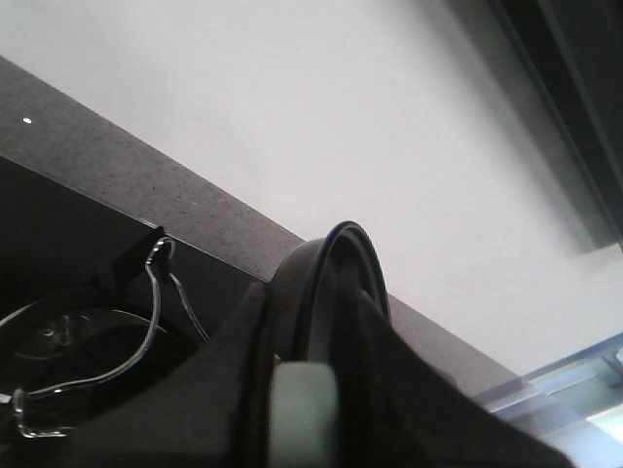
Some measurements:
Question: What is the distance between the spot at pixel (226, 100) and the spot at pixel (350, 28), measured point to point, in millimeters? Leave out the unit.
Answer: 126

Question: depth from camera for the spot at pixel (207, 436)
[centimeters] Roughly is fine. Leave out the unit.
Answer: 6

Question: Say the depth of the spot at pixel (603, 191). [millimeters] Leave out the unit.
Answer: 519

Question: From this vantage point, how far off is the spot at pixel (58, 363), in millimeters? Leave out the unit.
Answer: 249

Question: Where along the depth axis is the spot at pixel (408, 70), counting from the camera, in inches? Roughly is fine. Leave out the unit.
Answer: 17

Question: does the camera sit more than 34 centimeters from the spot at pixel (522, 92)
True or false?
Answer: true

